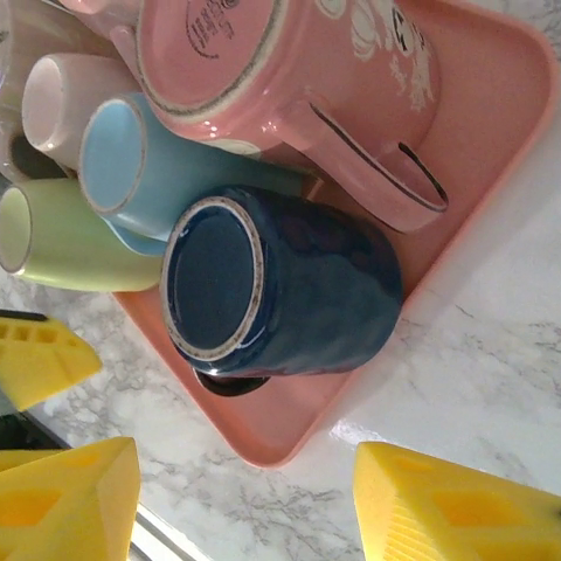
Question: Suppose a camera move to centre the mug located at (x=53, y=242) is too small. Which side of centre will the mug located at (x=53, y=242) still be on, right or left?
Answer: left

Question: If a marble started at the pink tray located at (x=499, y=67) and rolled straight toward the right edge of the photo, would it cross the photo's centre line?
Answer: no

